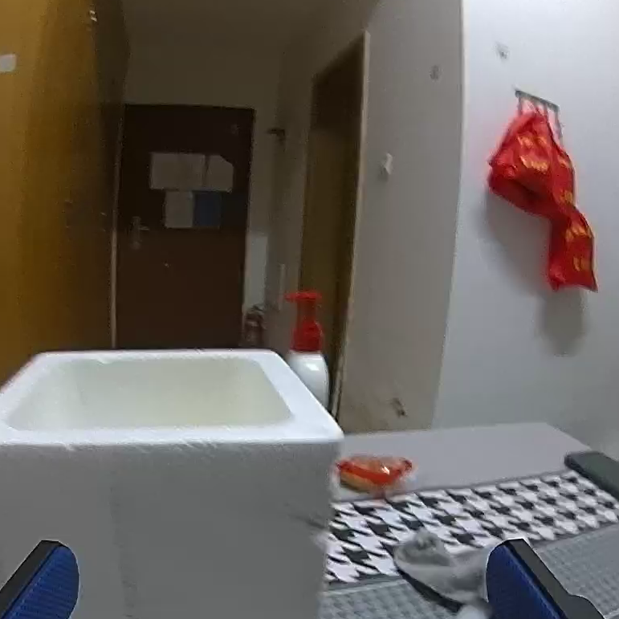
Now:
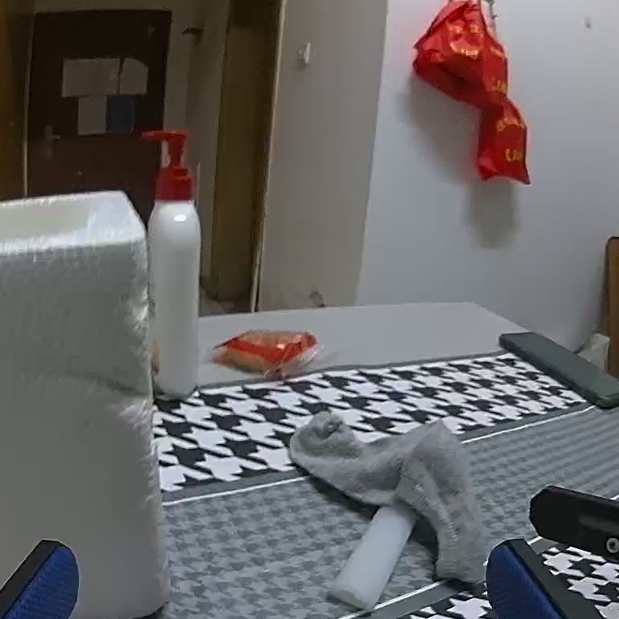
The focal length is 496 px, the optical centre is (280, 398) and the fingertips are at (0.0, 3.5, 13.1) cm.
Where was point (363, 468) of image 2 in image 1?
[452, 574]
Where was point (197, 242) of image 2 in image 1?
[324, 387]
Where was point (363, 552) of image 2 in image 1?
out of view
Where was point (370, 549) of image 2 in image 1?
out of view
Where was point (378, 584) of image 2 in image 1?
out of view
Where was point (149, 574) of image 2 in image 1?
out of view
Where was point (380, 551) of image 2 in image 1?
out of view
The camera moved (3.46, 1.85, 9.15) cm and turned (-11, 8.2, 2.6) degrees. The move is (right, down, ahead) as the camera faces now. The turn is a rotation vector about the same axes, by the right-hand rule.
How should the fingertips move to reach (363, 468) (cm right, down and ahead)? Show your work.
Same point in image 1: (452, 574)
Lens distortion: too large to triangulate
Depth by eye ≈ 28.3 cm
Right of the camera = (x - centre x) * depth / focal length = (363 - 280) * 28.3 / 496 = 4.7 cm
Down from the camera = (y - centre y) * depth / focal length = (468 - 398) * 28.3 / 496 = 4.0 cm
Offset = (right, down, depth) - fingertips = (4.7, 4.0, 28.3) - (0.0, 3.5, 13.1) = (4.7, 0.5, 15.2) cm
Between the fingers? no
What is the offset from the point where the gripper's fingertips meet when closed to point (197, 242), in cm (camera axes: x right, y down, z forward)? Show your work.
Same point in image 1: (324, 387)
Lens distortion: too large to triangulate
Depth by eye ≈ 33.8 cm
Right of the camera ≈ -6.0 cm
Down from the camera ≈ -11.2 cm
Offset = (right, down, depth) - fingertips = (-6.0, -11.2, 33.8) - (0.0, 3.5, 13.1) = (-6.0, -14.7, 20.7) cm
Between the fingers? no
